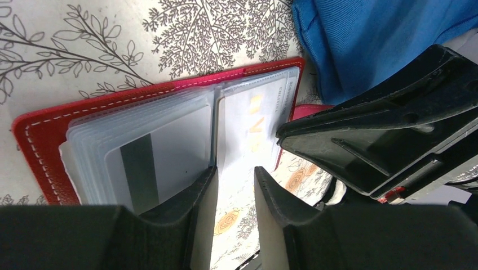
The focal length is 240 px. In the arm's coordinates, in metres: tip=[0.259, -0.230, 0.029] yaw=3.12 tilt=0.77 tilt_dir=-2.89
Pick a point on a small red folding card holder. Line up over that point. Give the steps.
Small red folding card holder: pixel (40, 126)
Where the gripper would land: (223, 157)
Gap right in the picture: about -0.074 m
Gap up in the picture: about 0.059 m
Picture right, in the arm's axes = (cos(yaw), sin(yaw)) = (cos(3.12), sin(3.12)) = (-1.000, 0.022)
Picture up, in the arm's axes = (-sin(yaw), cos(yaw)) = (-0.022, -1.000)
Move = gap right * picture right + gap up * picture up = -0.074 * (-1.000, 0.022) + 0.059 * (-0.022, -1.000) = (0.073, -0.061) m
Goal = tip + move = (0.259, -0.230) + (0.073, -0.061) = (0.332, -0.291) m
Distance to move = sqrt(0.073^2 + (-0.061)^2) = 0.095 m
Already lined up (within 0.02 m)? 0.095 >= 0.02, so no
